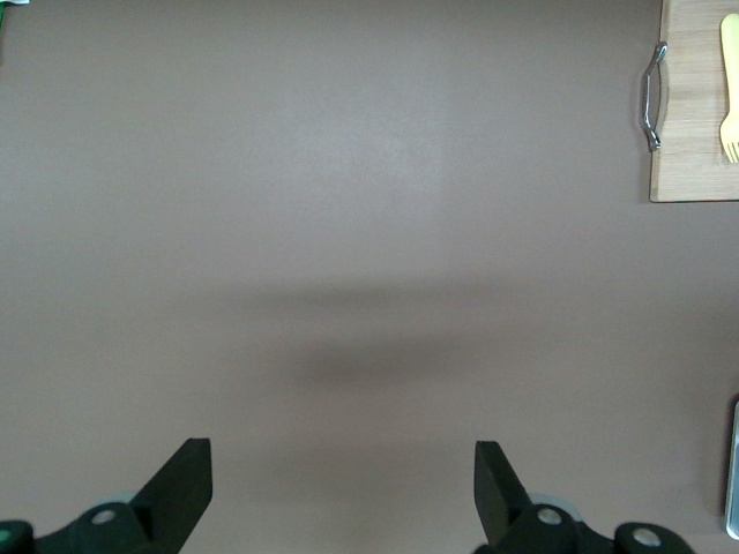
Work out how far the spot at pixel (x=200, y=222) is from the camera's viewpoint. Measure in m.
0.539 m.
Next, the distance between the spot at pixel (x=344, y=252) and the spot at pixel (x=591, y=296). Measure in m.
0.312 m.
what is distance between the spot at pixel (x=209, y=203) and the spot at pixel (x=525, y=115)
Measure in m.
0.388 m.
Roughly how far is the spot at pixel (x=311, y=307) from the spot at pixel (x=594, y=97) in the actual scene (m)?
0.418 m.
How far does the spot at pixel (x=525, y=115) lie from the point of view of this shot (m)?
0.520 m.
